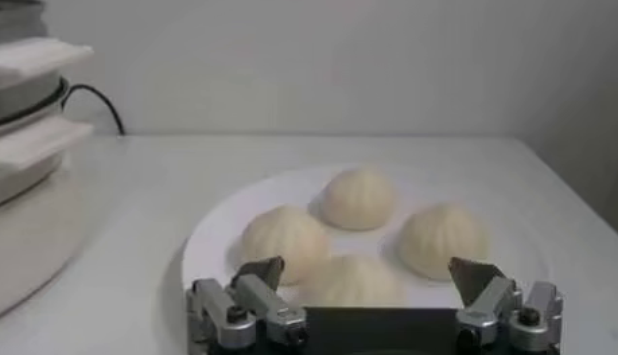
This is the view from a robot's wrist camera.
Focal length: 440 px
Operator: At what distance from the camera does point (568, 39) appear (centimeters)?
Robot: Roughly 63.4 cm.
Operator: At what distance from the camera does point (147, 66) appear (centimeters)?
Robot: Roughly 67.2 cm.
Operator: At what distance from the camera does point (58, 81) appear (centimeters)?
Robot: Roughly 39.4 cm.
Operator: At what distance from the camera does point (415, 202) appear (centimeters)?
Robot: Roughly 49.9 cm.
